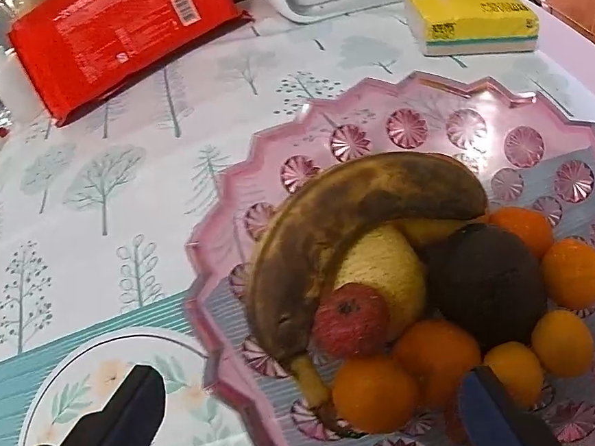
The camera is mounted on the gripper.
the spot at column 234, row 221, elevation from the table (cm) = 5.8
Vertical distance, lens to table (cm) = 24.0
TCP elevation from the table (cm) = 11.4
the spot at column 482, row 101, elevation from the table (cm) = 5.9
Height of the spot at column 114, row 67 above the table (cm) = 4.1
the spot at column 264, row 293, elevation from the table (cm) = 9.2
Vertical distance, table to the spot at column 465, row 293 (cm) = 6.3
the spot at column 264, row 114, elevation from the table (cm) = 0.0
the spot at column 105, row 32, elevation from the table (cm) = 8.4
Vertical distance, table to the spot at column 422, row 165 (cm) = 10.2
